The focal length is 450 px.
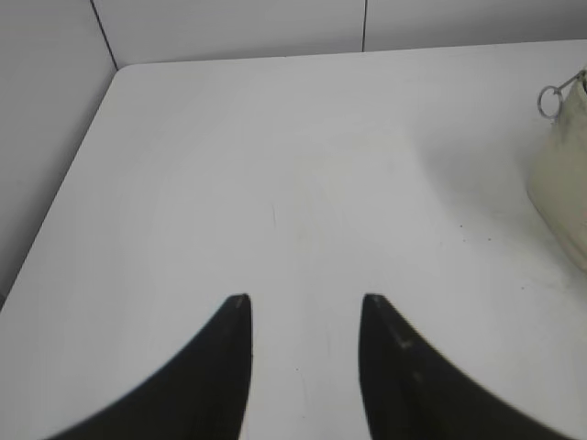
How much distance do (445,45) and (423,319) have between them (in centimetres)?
52.4

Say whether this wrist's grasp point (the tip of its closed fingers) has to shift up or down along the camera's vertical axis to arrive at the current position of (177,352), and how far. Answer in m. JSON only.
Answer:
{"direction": "down", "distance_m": 0.088}

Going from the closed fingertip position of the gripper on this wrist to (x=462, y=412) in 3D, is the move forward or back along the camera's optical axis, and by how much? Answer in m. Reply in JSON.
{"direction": "back", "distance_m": 0.052}

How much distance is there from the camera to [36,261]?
1.488 feet

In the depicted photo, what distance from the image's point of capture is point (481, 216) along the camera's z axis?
0.463 metres

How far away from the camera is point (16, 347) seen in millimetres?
390

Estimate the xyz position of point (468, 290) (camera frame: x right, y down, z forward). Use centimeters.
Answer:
(15.6, 7.6, 40.6)

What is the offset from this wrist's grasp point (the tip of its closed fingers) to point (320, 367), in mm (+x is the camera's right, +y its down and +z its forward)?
(19, 95, 244)

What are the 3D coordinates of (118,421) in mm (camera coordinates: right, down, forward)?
(-25, 31, 66)

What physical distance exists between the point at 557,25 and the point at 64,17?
2.404 ft

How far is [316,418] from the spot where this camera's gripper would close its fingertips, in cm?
25.0

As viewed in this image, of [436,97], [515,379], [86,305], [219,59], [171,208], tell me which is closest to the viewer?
[515,379]

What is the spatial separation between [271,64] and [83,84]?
266 millimetres

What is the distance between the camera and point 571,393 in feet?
1.118

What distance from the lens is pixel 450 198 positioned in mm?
484

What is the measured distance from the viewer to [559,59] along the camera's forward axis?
0.656m

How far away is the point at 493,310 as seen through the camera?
391 millimetres

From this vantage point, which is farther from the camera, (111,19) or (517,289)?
(111,19)

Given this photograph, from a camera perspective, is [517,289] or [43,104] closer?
[517,289]

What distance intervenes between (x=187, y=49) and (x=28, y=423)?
1.805 feet

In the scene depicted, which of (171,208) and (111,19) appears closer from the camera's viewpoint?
(171,208)

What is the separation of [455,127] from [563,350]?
29.2 cm

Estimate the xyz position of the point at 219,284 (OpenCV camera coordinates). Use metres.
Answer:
(-0.069, 0.075, 0.423)

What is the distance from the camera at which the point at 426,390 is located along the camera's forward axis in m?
0.074

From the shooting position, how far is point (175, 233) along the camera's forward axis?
0.469 metres

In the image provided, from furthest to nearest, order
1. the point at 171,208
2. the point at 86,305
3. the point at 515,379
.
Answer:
the point at 171,208
the point at 86,305
the point at 515,379

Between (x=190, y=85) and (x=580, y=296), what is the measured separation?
0.545m
